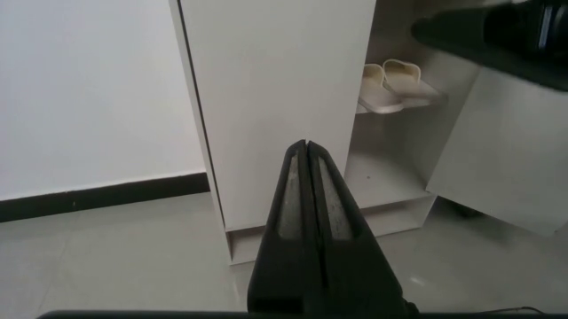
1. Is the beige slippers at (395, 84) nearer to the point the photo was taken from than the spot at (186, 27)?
no
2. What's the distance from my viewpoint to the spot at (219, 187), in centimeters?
57
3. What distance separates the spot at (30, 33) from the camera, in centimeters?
61
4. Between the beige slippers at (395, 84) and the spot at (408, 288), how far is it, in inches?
20
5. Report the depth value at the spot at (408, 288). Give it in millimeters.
736
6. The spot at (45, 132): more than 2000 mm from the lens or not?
no
